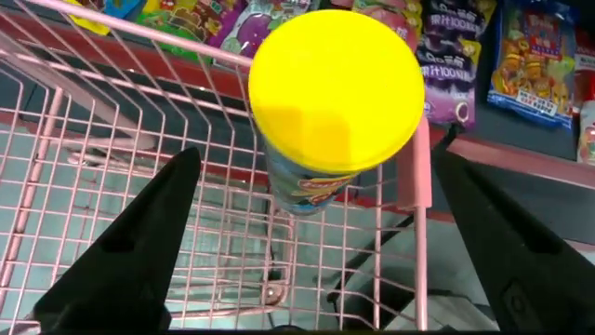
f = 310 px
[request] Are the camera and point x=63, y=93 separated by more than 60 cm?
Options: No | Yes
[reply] No
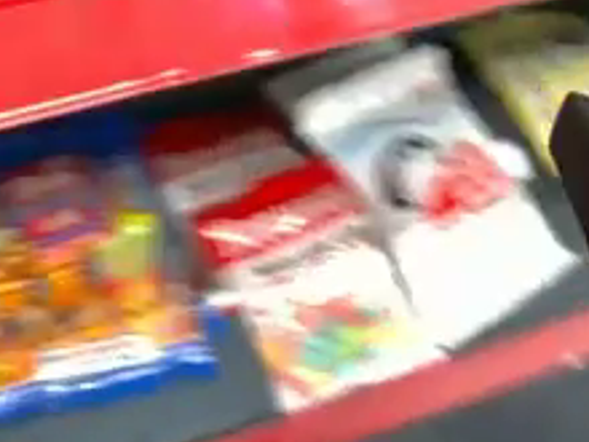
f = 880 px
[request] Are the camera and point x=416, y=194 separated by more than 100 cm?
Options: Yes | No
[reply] No
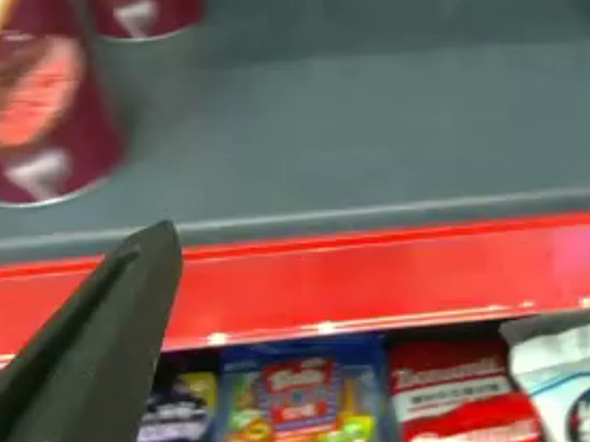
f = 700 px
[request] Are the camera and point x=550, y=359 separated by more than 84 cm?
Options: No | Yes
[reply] No
